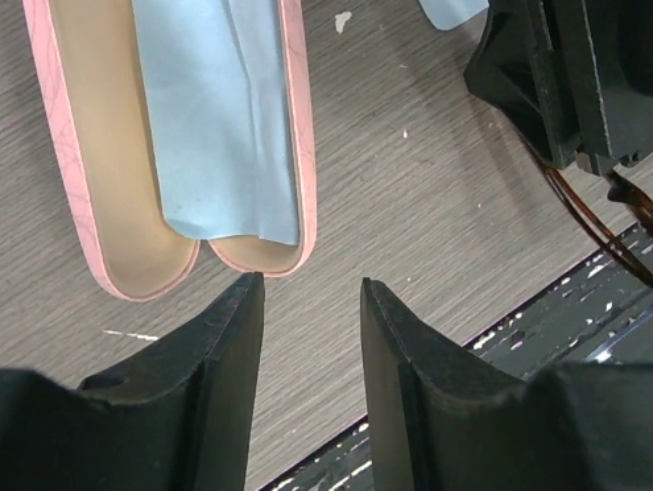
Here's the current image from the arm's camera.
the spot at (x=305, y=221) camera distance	203 mm
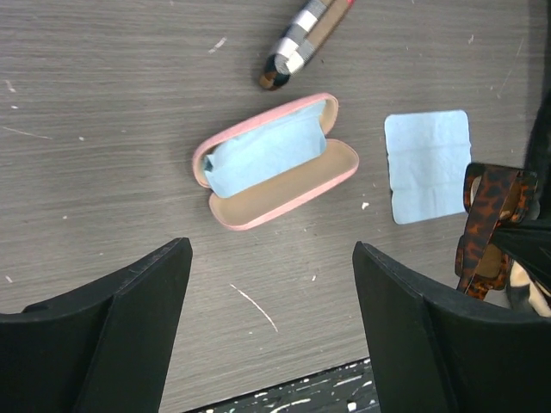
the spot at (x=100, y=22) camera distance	304 mm
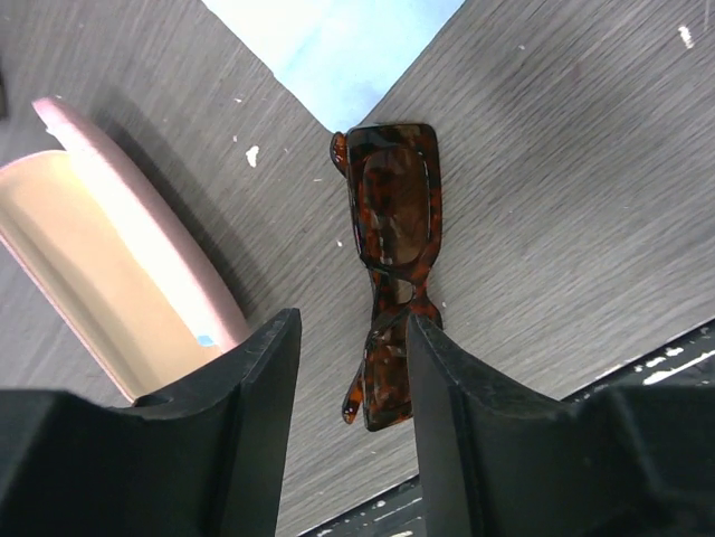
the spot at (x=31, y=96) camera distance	259 mm
